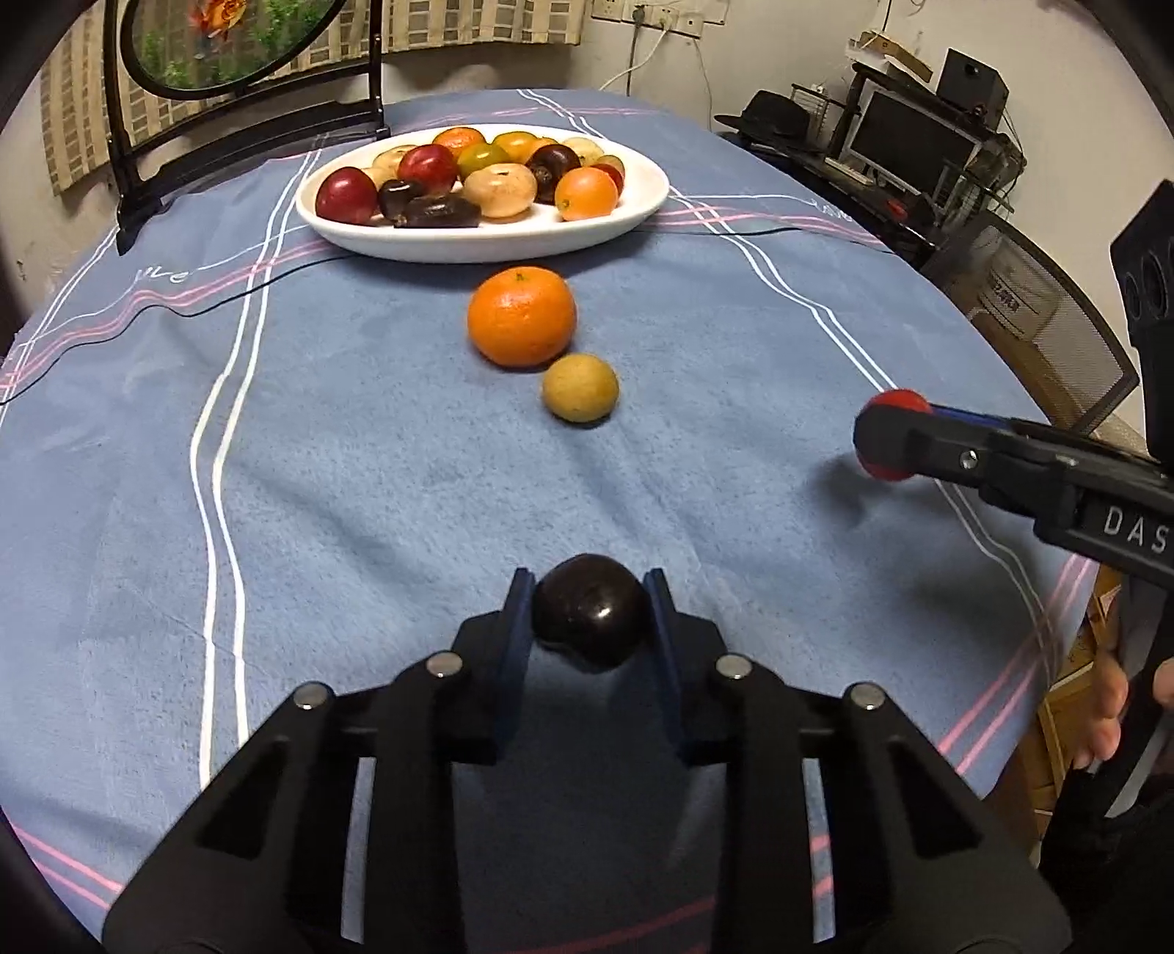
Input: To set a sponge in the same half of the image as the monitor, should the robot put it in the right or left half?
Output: Right.
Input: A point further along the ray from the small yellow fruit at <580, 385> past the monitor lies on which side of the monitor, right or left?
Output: Right.
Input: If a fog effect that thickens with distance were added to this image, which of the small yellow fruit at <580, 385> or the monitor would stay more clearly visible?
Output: The small yellow fruit.
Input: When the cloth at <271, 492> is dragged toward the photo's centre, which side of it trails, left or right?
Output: Left.
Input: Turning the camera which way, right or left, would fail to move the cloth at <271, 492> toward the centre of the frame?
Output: Right.
